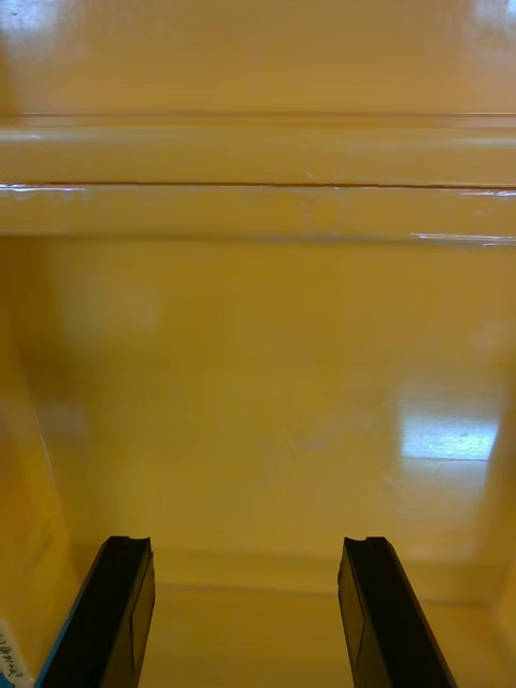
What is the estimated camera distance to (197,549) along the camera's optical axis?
291 millimetres

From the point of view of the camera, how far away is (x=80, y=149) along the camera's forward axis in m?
0.119

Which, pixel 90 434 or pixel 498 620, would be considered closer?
pixel 90 434

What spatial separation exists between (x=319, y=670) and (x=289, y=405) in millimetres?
178

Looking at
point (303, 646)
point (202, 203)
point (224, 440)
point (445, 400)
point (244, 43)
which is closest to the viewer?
point (202, 203)

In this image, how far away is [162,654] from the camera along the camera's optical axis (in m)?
0.275

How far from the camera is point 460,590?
0.291 meters

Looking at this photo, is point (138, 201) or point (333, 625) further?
point (333, 625)

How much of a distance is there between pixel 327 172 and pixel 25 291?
166mm

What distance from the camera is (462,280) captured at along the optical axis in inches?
7.69

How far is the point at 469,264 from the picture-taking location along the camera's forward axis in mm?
192

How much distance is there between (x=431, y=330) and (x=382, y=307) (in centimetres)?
2.8

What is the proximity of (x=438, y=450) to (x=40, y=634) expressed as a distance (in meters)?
0.268

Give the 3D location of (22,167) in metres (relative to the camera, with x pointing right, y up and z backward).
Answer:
(-0.066, 0.052, -0.123)

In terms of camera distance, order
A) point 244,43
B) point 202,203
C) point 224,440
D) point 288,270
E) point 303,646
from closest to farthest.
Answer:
point 202,203, point 244,43, point 288,270, point 224,440, point 303,646

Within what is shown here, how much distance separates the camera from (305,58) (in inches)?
6.29

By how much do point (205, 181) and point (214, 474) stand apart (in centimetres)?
18.7

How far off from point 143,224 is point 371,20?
0.115 meters

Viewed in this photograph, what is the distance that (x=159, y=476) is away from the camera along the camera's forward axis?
0.861 ft

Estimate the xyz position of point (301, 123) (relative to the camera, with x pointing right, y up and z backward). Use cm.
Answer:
(2.1, 8.8, -16.9)

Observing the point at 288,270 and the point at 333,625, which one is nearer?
the point at 288,270

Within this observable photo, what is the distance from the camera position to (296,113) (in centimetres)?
16.8

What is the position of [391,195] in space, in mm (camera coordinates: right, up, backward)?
(40, 42, -118)
